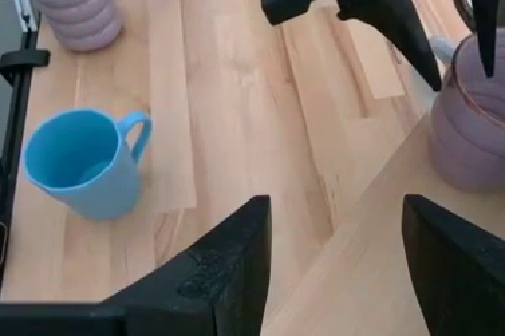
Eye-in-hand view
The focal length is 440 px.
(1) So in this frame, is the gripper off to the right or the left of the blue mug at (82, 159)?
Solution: right
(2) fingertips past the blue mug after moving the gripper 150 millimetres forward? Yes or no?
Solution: no
